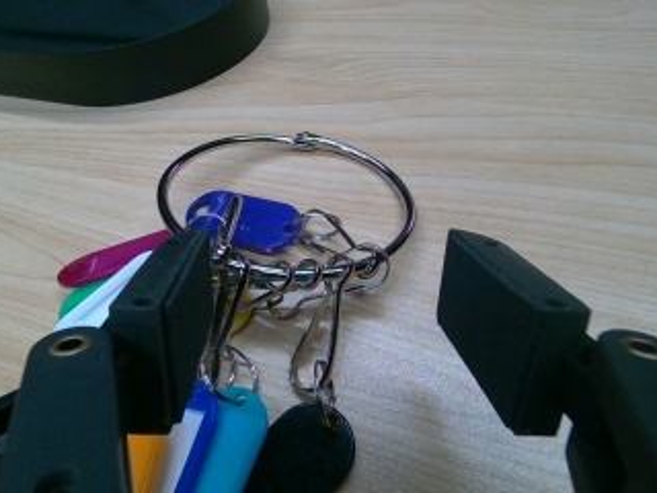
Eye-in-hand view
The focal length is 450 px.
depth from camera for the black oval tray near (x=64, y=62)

About 8.0 inches.

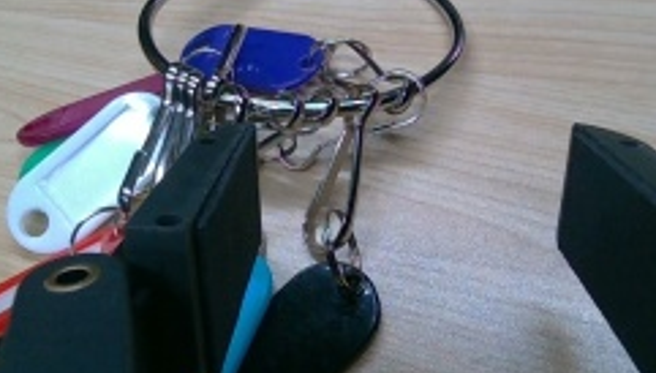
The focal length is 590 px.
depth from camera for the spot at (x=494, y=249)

About 5.0 inches.

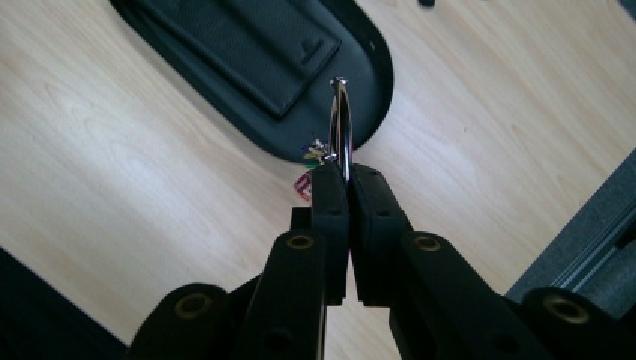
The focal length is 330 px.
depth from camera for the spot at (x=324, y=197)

About 3.5 inches.

